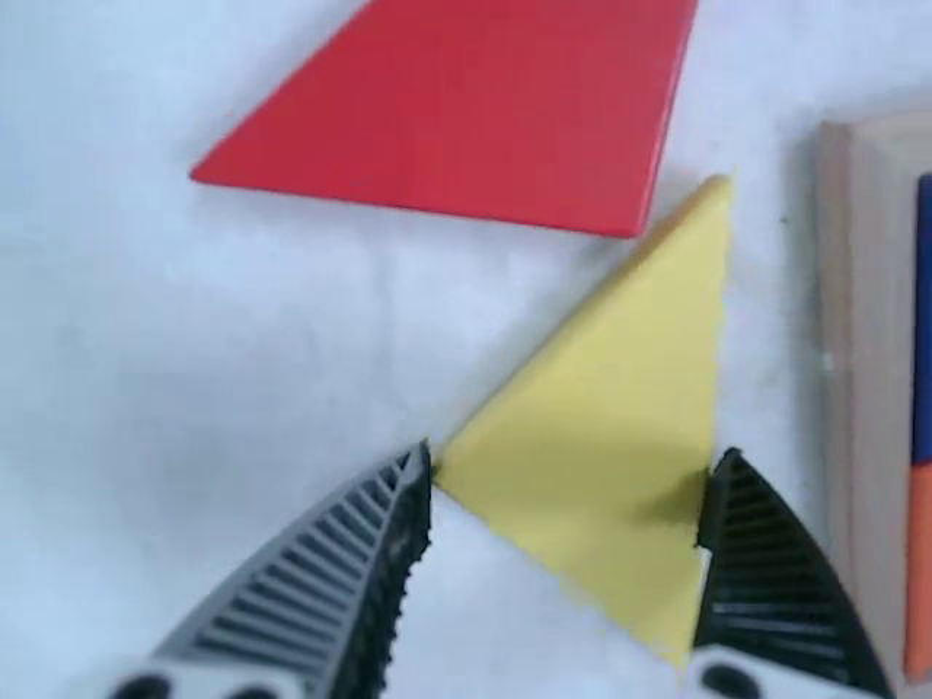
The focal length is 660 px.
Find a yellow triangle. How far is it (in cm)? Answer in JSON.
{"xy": [584, 462], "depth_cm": 12.0}
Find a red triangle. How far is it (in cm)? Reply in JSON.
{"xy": [510, 109], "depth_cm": 9.9}
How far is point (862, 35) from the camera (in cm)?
10.1
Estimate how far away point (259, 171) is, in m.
0.10
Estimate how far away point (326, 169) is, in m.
0.10
